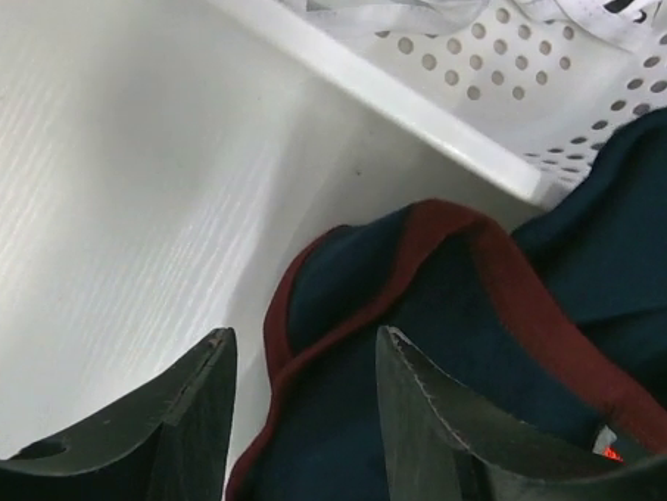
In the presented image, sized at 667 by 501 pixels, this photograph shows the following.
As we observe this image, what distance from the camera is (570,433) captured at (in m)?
0.195

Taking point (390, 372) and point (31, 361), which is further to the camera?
point (31, 361)

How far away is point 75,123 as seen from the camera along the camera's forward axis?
0.209 meters

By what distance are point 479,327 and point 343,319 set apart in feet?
0.152

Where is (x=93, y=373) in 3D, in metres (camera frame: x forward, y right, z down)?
(0.232, -0.100, 0.051)

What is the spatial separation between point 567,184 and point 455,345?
60 millimetres

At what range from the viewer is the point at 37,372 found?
0.741ft

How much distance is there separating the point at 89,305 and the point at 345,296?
10.5 centimetres

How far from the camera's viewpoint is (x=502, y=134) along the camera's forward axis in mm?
248

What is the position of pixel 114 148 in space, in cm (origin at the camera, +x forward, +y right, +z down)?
(21.5, -8.3, -3.9)

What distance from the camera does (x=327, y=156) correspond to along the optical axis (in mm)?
237

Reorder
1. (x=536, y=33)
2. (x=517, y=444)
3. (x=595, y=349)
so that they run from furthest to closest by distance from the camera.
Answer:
(x=536, y=33)
(x=595, y=349)
(x=517, y=444)

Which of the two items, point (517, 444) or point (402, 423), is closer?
point (517, 444)

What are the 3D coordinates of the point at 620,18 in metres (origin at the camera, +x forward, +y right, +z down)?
(0.233, 0.112, -0.091)

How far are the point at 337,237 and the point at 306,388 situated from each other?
0.057 metres

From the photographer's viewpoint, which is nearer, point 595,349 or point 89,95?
point 595,349

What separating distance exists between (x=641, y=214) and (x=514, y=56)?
112 millimetres

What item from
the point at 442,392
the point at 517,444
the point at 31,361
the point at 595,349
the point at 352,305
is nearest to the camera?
the point at 517,444

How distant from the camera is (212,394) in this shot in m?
0.113

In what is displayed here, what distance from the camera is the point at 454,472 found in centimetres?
7.0

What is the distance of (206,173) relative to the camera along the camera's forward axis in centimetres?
22.6

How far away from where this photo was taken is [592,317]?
0.172 metres

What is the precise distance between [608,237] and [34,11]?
20.2 centimetres
